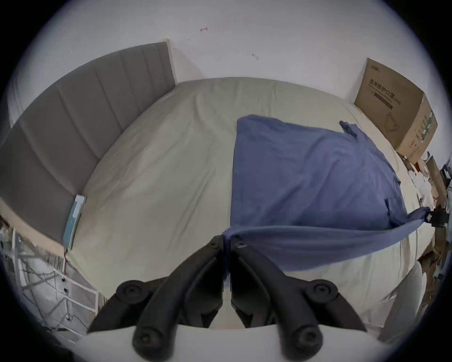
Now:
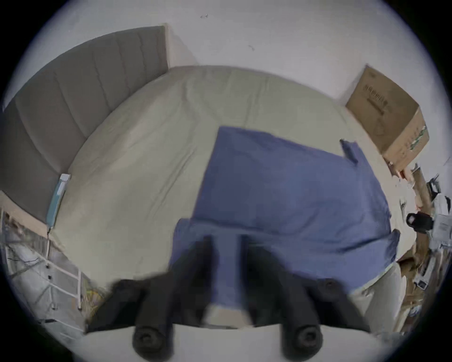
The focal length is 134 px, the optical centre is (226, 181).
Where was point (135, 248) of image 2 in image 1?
[161, 273]
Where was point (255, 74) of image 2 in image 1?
[261, 81]
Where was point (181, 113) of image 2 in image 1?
[196, 128]
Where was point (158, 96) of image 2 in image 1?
[169, 112]
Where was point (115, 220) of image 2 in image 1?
[137, 244]
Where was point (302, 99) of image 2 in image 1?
[313, 101]
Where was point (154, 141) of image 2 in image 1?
[172, 160]
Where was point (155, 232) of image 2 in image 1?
[181, 256]
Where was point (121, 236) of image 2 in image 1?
[144, 260]
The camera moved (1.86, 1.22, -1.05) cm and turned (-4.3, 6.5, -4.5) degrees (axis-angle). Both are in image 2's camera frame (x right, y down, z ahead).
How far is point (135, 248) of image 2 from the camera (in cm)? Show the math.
Match in image 1: (161, 273)
Lens distortion: too large to triangulate
Depth ≈ 16.7 cm
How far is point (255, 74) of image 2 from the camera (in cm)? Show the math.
Match in image 1: (261, 81)
Lens distortion: too large to triangulate
Depth ≈ 63.5 cm
